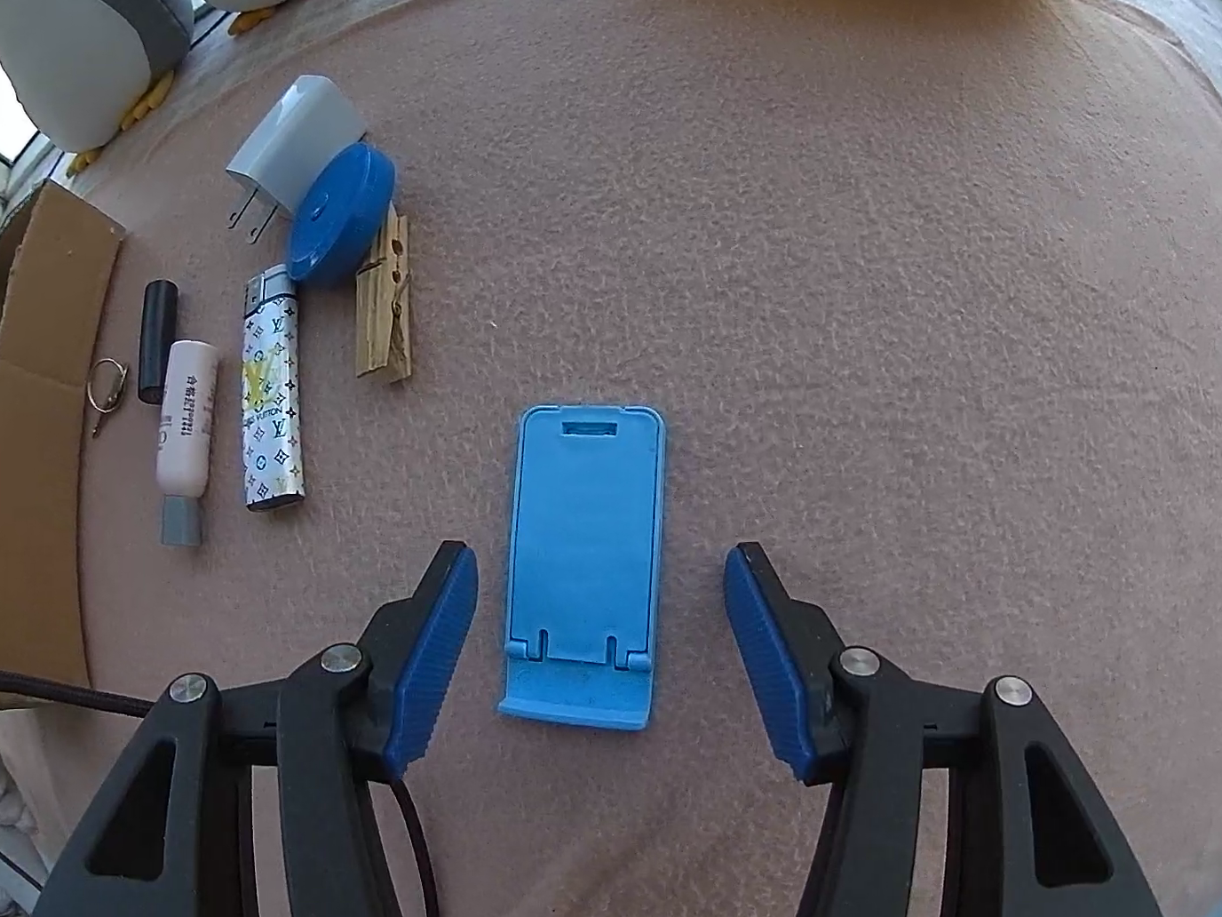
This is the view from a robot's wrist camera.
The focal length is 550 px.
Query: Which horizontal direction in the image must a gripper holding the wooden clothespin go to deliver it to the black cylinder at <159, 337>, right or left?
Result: Left.
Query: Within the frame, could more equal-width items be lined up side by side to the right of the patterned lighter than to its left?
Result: Yes.
